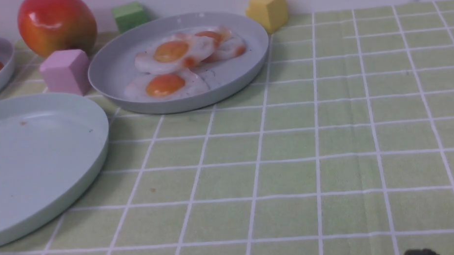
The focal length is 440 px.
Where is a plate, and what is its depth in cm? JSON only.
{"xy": [227, 75], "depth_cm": 44.2}
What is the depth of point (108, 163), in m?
0.374
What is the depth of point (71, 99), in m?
0.428
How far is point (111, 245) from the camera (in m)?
0.309
